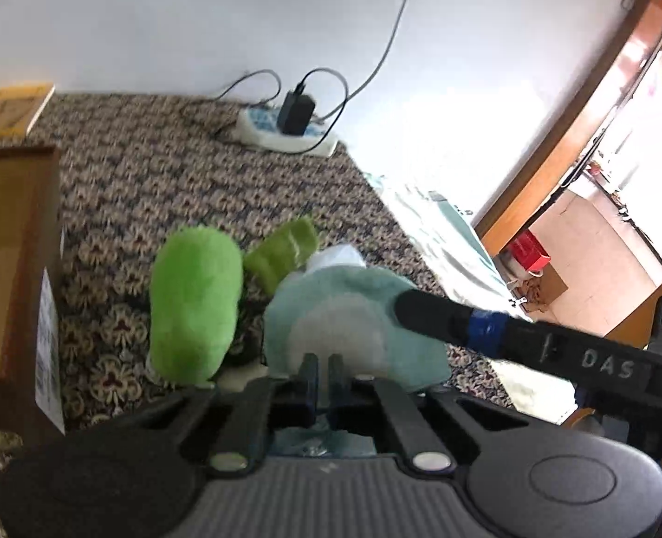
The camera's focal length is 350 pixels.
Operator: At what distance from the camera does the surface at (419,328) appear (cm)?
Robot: 15.0 cm.
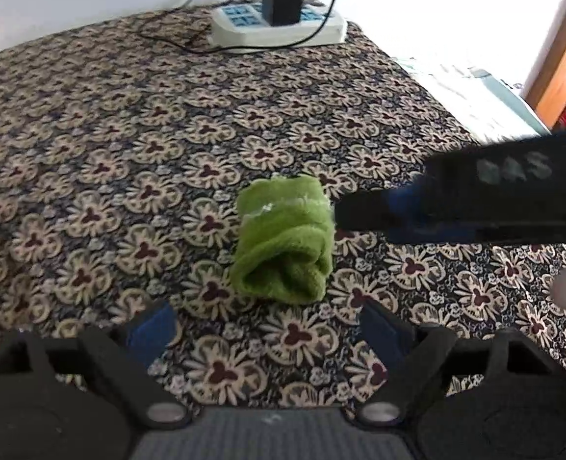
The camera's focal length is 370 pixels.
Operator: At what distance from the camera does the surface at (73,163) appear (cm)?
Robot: 27.0 cm.
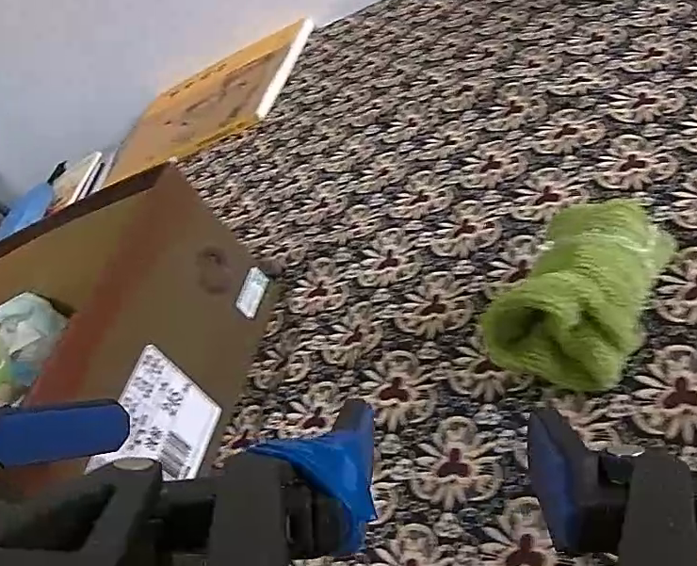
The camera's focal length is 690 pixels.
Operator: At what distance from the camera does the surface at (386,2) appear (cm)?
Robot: 69.3 cm.
